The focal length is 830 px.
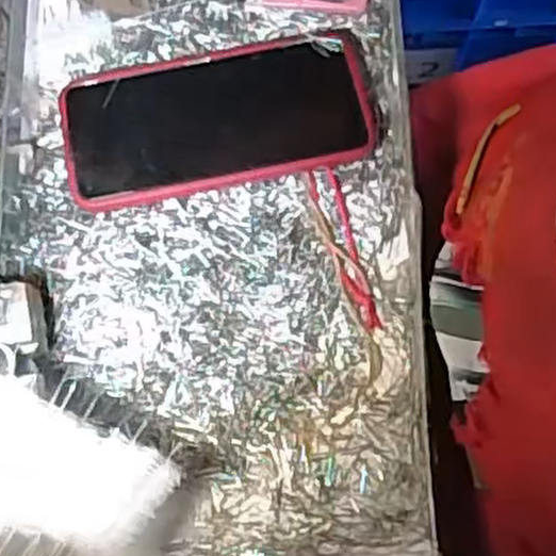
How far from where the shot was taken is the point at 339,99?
2.040 feet

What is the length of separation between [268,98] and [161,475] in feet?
1.147

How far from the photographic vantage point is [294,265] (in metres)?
0.438

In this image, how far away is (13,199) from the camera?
43.2 cm

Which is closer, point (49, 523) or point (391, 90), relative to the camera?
point (49, 523)

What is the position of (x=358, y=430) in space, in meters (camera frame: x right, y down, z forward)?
(0.040, 0.076, 0.420)

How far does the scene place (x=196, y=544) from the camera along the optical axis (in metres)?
0.407

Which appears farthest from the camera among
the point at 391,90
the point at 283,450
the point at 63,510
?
the point at 391,90

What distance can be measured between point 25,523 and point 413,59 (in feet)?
2.829

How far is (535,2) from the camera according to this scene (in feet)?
3.017

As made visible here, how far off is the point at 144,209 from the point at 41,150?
2.83 inches

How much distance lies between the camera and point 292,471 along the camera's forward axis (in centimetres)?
41.5

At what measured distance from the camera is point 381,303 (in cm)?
43.2

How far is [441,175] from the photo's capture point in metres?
0.487

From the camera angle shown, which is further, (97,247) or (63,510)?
(97,247)

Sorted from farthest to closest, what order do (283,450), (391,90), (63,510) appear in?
(391,90) > (283,450) > (63,510)

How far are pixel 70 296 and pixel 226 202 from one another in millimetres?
94

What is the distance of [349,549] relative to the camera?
40.6cm

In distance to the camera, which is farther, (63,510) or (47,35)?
(47,35)

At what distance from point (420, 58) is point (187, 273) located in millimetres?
716

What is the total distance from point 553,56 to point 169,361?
12.01 inches

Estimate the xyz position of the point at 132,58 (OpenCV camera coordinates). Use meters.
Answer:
(-0.082, -0.125, 0.467)

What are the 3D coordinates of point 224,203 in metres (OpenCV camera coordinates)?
(-0.029, -0.040, 0.444)
